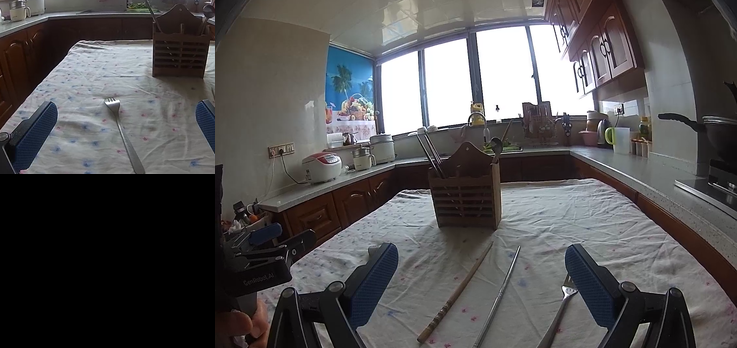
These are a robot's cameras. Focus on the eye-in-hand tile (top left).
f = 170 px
Of the small kettle-like pot at pixel (20, 10) and the larger cooker at pixel (34, 1), which has the smaller depth? Answer in JSON.
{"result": "small kettle-like pot"}
Of the two, the spot at (170, 57) and the spot at (185, 116), which is closest to the camera? Answer in JSON.
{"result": "spot at (185, 116)"}
Calculate the distance from the larger cooker at pixel (34, 1) to the spot at (185, 116). Give it in centimetres. Answer in JSON.
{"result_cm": 187.6}
distance from camera to the spot at (108, 143)? Give it in centimetres. Answer in JSON.
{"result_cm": 24.5}
Need depth of the spot at (61, 123) from the camera. Give it in centimetres. Answer in JSON.
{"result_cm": 28.6}
Guess how far the spot at (208, 167) is from the lens. Give it in centimetres. Answer in JSON.
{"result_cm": 18.0}
How far is the spot at (192, 42) from me, looking through this camera? Give it in centimetres. Answer in JSON.
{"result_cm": 35.6}
